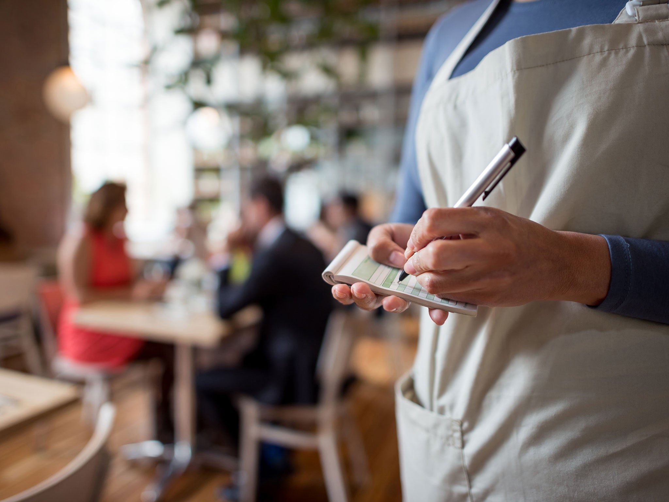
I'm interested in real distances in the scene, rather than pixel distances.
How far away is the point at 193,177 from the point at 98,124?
154 centimetres

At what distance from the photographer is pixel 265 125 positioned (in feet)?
12.1

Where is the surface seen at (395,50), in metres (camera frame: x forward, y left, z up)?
(6.36, -0.90, 2.93)

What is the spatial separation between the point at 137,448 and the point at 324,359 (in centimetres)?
137

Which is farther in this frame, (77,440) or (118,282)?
(118,282)

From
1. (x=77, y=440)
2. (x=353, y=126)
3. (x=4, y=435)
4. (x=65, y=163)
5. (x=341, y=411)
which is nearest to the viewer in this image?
(x=4, y=435)

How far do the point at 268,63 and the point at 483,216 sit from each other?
354cm

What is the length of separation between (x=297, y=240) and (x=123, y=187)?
1.30m

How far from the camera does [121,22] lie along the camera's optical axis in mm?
5863

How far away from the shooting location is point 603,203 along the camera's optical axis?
1.92 ft

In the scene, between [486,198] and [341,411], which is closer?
[486,198]

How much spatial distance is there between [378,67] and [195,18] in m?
3.65

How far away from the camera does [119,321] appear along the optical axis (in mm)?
2227

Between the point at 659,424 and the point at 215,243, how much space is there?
5.28m

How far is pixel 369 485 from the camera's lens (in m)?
2.38

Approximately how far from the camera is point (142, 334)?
214 cm

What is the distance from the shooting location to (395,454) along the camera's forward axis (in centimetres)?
270

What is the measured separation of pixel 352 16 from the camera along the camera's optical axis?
400 cm

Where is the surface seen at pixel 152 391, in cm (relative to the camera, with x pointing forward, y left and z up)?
(270, 113, -87)

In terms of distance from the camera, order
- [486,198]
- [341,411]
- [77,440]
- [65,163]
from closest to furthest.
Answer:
[486,198]
[77,440]
[341,411]
[65,163]

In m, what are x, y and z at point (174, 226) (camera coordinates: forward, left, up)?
(5.60, 2.07, 0.32)

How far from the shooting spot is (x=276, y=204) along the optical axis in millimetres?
2551
